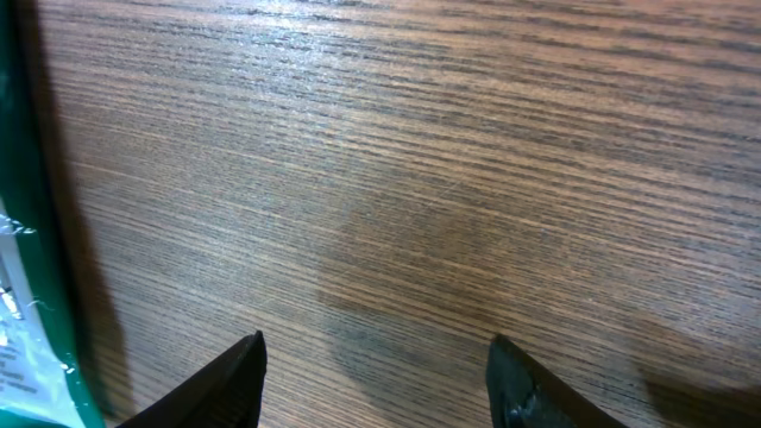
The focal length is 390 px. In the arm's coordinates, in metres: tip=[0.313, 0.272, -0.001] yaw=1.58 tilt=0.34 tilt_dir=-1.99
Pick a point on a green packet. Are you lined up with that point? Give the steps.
Green packet: at (45, 400)
Where the gripper would land: (388, 330)
Error right in the image: about -0.144 m
Error up in the image: about -0.060 m
Image right, in the arm's axes = (cos(yaw), sin(yaw)) = (cos(1.58), sin(1.58)) = (-0.009, 1.000)
Image up, in the arm's axes = (-sin(yaw), cos(yaw)) = (-1.000, -0.009)
Move = error right * image right + error up * image up = -0.144 * (-0.009, 1.000) + (-0.060) * (-1.000, -0.009) = (0.061, -0.143) m
New position = tip + move = (0.313, 0.272) + (0.061, -0.143) = (0.374, 0.129) m
Distance to move = sqrt(0.061^2 + (-0.143)^2) = 0.155 m
Lined up (within 0.02 m)? 0.155 >= 0.02, so no
